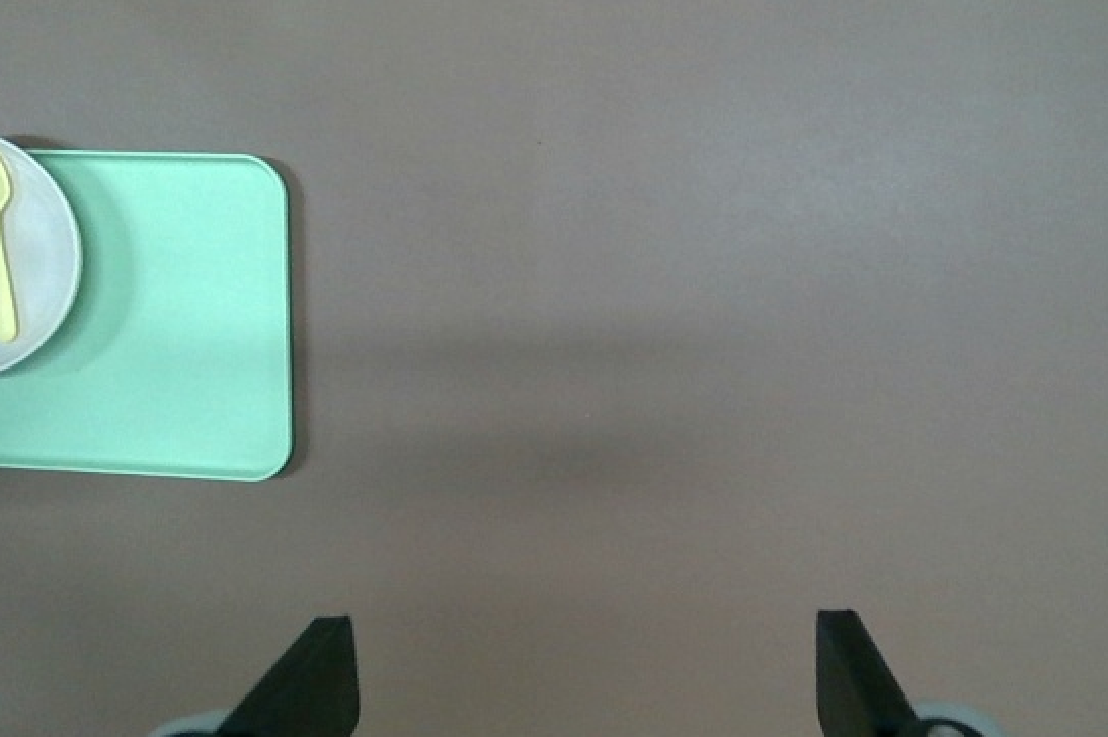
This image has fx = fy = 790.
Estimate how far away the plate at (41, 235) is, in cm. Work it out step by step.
True size ~ 15.7 cm
Opposite edges: (34, 160), (34, 353)
Size in pixels = 353 - 160 = 193 px
Depth = focal length * true size / size in pixels = 790 * 15.7 / 193 = 64.3 cm
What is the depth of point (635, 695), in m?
0.648
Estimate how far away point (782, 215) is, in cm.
59.2
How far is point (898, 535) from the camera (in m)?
0.614
